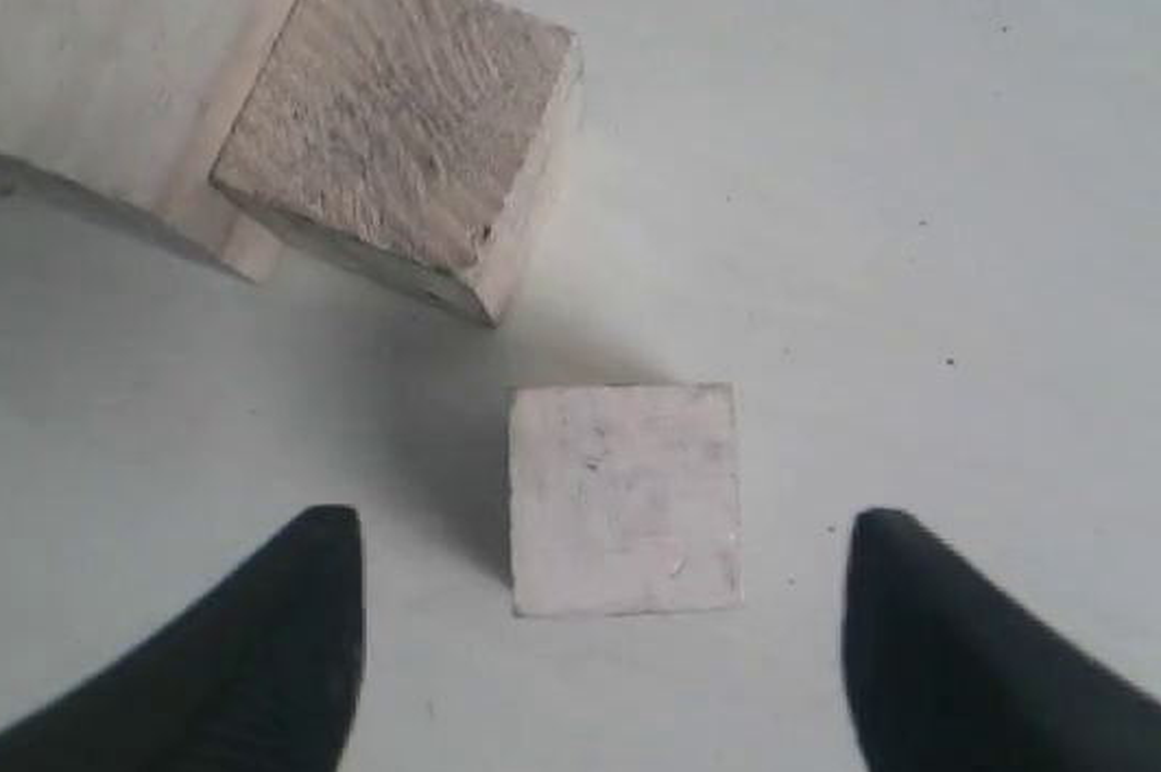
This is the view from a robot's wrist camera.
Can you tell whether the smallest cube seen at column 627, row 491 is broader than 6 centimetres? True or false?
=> false
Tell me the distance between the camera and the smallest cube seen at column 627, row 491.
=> 18.0 centimetres
